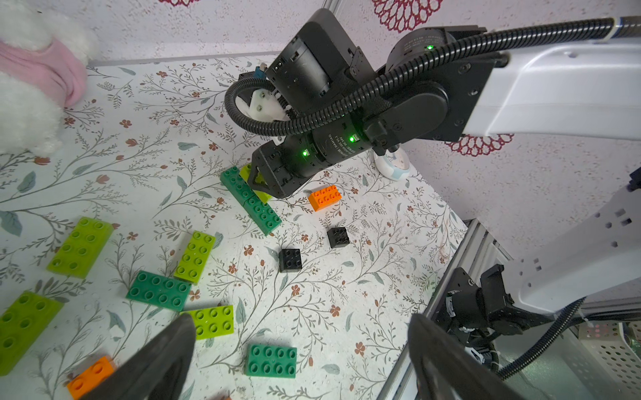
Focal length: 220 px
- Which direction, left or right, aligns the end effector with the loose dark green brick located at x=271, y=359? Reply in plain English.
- To grasp the loose dark green brick located at x=271, y=359, the jaws have to slide left.
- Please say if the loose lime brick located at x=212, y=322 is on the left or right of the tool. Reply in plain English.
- To grasp the loose lime brick located at x=212, y=322, the jaws have to slide left.
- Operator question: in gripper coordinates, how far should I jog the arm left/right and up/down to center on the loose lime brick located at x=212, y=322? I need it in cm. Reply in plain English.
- The alignment correction needed for the loose lime brick located at x=212, y=322 in gripper coordinates is 11.7 centimetres to the left and 17.4 centimetres down.
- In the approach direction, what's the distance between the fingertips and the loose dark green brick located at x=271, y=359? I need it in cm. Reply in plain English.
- The approach depth from the fingertips to the loose dark green brick located at x=271, y=359 is about 10.9 centimetres.
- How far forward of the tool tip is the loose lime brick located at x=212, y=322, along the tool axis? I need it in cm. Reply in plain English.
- Counting only the direction the gripper points, the loose lime brick located at x=212, y=322 is ahead of the jaw tips by 12.5 centimetres.
